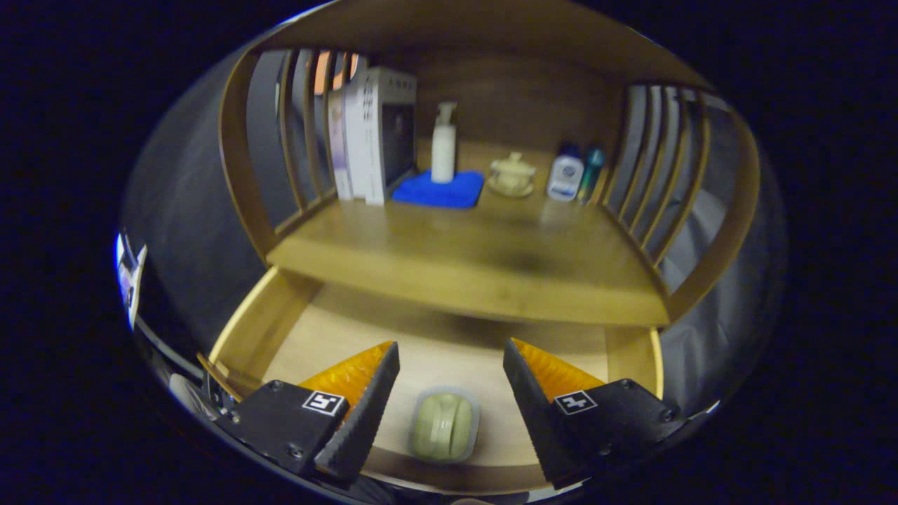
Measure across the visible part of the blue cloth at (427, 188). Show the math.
True size: about 14.6 cm
Edges: (397, 188), (481, 190)
Size in pixels = sqrt((481 - 397)^2 + (190 - 188)^2) = 84 px
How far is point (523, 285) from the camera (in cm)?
22.7
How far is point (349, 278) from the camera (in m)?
0.221
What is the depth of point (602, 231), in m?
0.333
